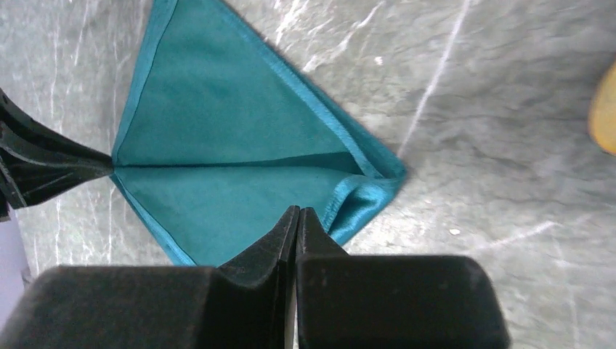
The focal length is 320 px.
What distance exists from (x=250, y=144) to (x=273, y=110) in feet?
0.11

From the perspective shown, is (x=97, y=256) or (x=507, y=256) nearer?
(x=507, y=256)

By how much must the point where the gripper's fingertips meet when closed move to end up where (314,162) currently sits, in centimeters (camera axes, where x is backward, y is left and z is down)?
(-6.8, -0.6, -2.6)

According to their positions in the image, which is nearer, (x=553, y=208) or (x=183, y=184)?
(x=553, y=208)

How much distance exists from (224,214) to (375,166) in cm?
14.5

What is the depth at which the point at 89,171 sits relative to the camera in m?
0.32

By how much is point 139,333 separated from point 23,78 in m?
0.57

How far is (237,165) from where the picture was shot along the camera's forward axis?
25.4 centimetres

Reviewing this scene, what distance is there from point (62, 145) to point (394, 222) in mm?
308

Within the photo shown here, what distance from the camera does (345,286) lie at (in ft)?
0.10

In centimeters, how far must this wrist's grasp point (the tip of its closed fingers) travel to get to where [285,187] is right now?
8.5

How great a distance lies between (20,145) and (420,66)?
0.991ft

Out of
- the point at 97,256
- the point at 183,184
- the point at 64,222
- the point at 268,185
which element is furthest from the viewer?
the point at 64,222

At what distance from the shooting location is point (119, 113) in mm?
329

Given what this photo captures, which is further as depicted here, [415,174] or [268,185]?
[268,185]

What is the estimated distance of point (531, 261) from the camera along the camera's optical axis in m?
0.16

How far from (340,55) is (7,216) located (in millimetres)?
317

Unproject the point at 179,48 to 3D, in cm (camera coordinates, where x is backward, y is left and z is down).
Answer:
(-26.0, 11.2, -10.3)

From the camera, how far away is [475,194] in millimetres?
171

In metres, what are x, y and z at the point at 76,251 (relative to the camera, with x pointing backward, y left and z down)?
(-0.460, 0.350, 0.115)

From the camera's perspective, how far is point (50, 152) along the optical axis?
278mm

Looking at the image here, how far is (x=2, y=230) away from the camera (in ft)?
1.84

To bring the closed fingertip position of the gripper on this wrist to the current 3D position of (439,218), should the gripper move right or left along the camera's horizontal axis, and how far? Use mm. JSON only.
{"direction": "right", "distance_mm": 79}

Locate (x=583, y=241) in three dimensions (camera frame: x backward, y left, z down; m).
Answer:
(-0.151, -0.131, 0.033)

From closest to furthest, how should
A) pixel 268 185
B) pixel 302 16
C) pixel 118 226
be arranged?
pixel 302 16 < pixel 268 185 < pixel 118 226

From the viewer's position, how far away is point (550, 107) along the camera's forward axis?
0.15m

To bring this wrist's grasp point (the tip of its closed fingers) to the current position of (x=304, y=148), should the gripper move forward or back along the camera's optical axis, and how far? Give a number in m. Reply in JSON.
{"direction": "forward", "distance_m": 0.069}
